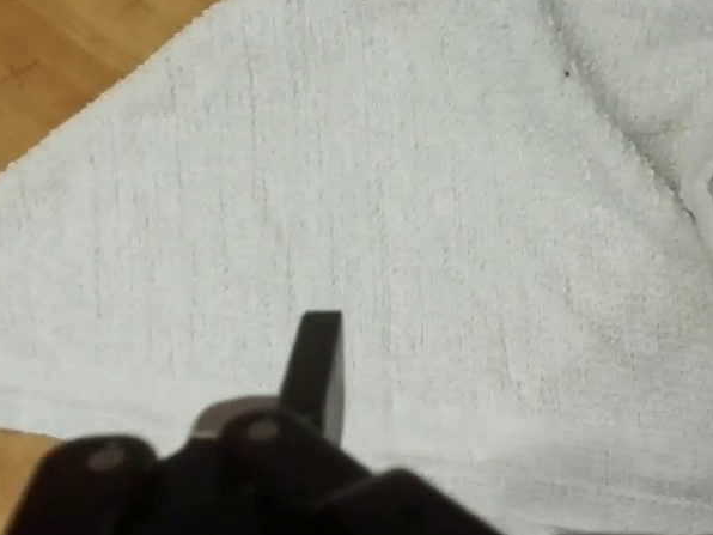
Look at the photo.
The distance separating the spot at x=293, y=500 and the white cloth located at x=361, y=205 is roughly 222 mm.
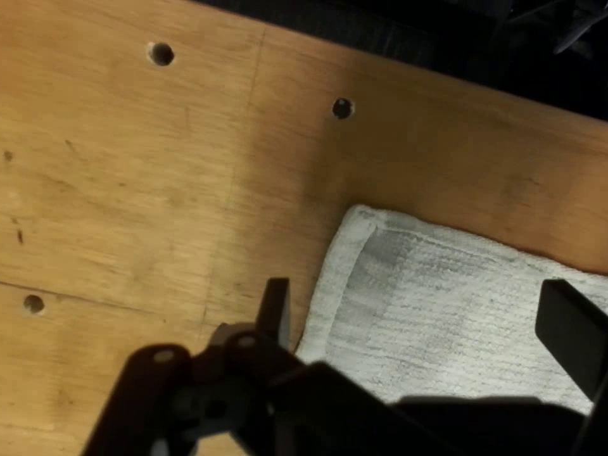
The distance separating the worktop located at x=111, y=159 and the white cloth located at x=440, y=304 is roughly 171 mm.
